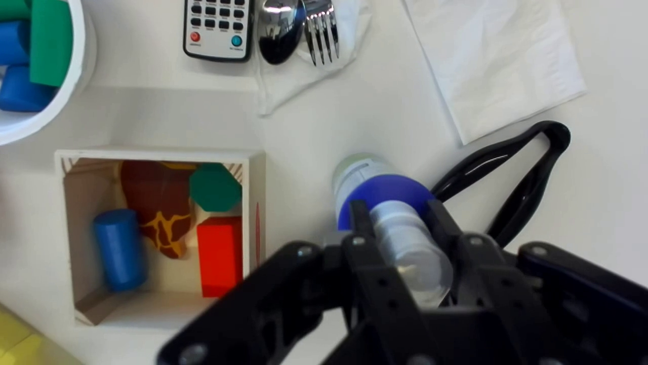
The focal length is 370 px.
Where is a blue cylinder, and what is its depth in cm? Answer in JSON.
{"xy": [115, 222], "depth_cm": 28.6}
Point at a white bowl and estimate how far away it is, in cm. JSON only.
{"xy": [21, 124], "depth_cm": 25.4}
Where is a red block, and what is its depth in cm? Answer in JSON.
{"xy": [219, 231], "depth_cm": 29.2}
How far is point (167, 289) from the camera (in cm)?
33.1
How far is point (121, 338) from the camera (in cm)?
34.2
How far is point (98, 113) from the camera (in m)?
0.309
